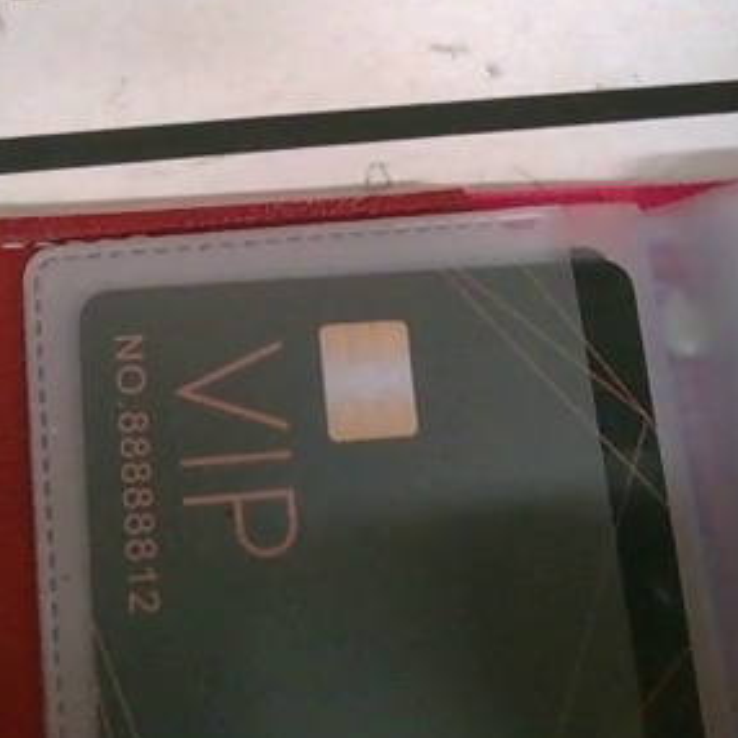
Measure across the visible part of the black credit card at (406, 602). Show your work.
True size: about 5.4 cm
Opposite edges: (94, 624), (679, 584)
Size in pixels = sqrt((679 - 94)^2 + (624 - 584)^2) = 586 px
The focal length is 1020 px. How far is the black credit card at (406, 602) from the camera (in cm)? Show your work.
Depth = focal length * true size / size in pixels = 1020 * 5.4 / 586 = 9.4 cm
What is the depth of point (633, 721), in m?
0.092
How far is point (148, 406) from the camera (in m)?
0.094
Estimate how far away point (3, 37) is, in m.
0.110
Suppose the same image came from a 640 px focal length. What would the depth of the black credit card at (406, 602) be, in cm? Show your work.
Depth = focal length * true size / size in pixels = 640 * 5.4 / 586 = 5.9 cm
